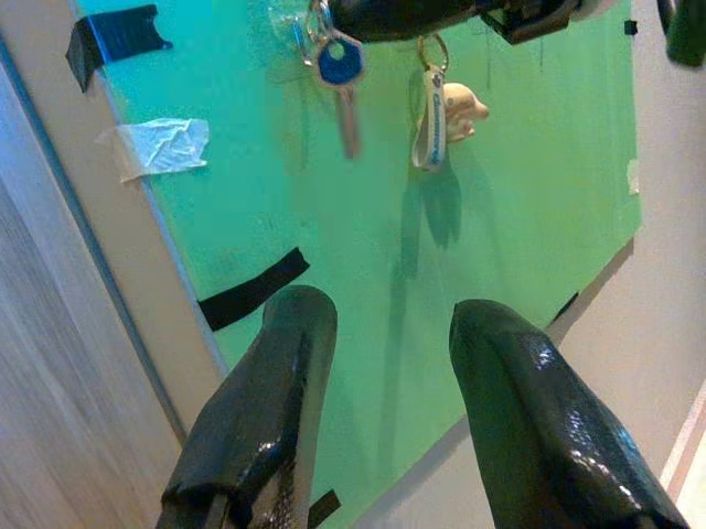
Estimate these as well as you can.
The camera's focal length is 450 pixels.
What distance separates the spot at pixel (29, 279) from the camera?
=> ~27.4 cm
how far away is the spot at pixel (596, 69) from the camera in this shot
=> ~39.1 cm
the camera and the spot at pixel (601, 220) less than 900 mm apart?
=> Yes
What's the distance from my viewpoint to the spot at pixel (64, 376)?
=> ~29.3 cm
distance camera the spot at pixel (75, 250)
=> ~29.0 cm
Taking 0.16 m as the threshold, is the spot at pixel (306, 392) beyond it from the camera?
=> No
